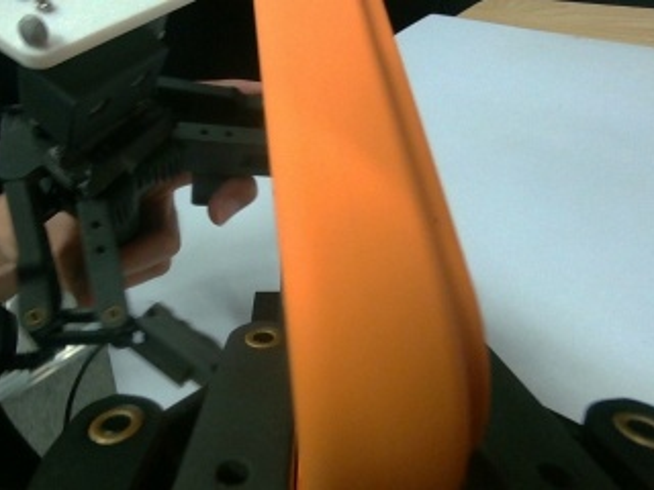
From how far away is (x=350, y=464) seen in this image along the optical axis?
56 mm

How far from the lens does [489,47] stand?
47.0cm

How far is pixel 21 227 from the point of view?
138 millimetres

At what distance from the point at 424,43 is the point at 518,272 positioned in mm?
349

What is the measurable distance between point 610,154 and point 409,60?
0.829 ft

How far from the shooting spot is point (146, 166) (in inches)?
6.71

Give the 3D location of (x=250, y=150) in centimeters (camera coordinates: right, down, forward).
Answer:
(-3.2, -3.9, 18.2)

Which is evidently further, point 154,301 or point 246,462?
point 154,301

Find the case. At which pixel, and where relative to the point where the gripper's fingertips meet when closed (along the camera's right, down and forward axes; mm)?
(362, 256), offset (7, -5, -49)

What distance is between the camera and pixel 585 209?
0.964ft

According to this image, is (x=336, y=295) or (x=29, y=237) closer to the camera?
(x=336, y=295)

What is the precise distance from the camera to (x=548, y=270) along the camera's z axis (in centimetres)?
27.0

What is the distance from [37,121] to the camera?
0.149m

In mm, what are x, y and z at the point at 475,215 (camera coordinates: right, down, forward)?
(101, -20, 317)

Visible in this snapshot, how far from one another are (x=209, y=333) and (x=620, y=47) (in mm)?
418

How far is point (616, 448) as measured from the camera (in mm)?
66

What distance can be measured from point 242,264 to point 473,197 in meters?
0.181

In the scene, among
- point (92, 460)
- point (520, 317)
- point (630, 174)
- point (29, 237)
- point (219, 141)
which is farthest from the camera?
point (630, 174)
